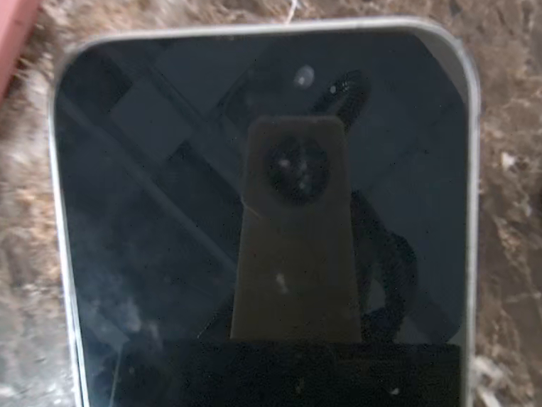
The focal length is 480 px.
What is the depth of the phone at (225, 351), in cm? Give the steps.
Actual span ≈ 6.9 cm
Edges: (75, 353), (470, 349)
Span in the image = √((470 - 75)² + (353 - 349)²) = 395 px
Depth = focal length × actual span / span in the image = 480 × 6.9 / 395 = 8.4 cm
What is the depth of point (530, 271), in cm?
14.1
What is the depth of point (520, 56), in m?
0.140
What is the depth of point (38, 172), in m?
0.168
